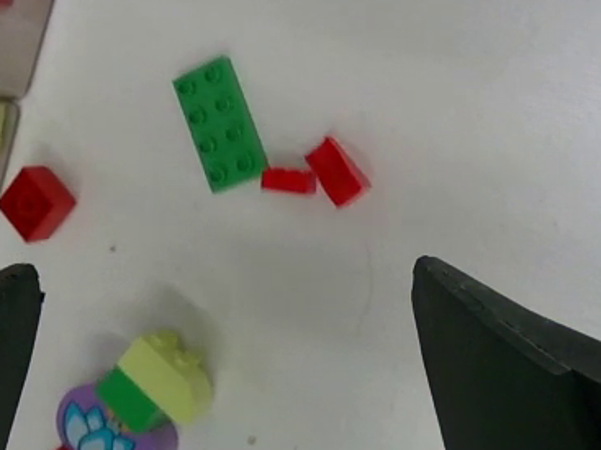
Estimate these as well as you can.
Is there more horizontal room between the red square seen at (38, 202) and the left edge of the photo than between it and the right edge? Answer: No.
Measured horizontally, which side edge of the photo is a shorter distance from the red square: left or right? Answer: Left.
